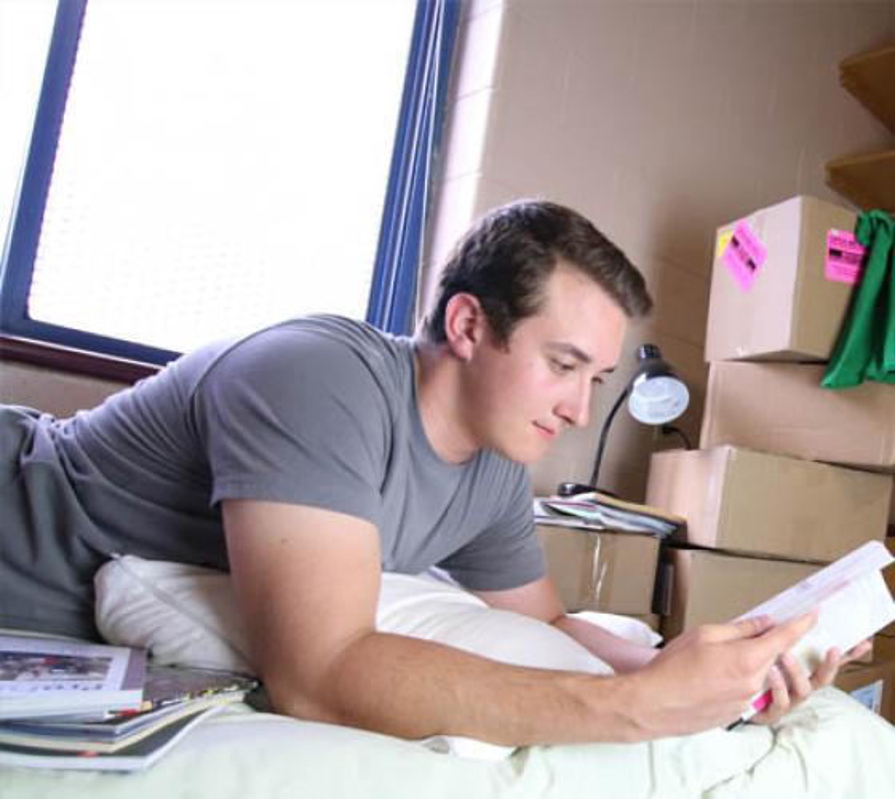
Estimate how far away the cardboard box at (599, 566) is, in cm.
164.6
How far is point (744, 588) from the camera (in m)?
1.736
